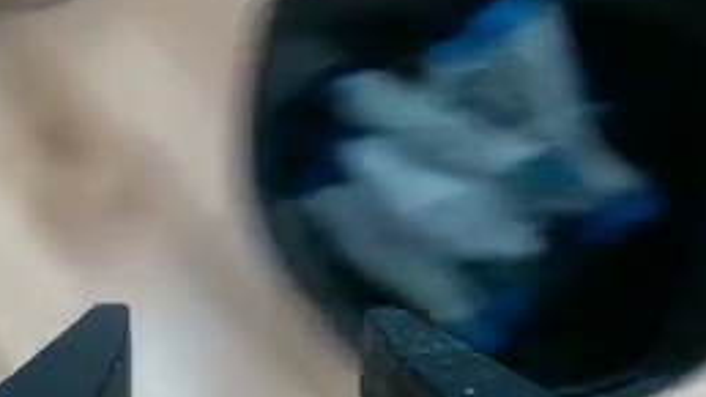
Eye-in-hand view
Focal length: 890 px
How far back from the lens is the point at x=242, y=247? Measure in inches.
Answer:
13.9 in
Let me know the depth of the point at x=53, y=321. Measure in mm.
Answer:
349 mm
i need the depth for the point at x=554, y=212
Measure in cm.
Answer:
31.6 cm
